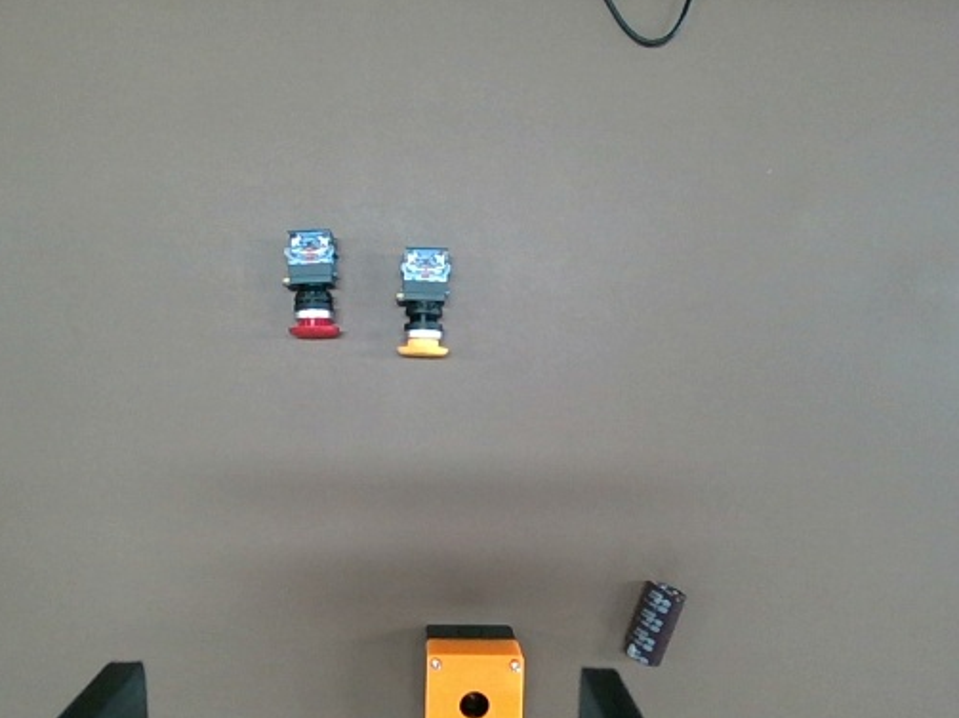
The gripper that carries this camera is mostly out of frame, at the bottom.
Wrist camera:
**Question:** Does the orange box at pixel (475, 661) lie on the left-hand or right-hand side of the gripper?
**Answer:** Right.

**Question:** Would moving the gripper 74cm in its pointing direction leave it still before the orange box at pixel (475, 661)? Reply YES or NO.
**Answer:** NO.

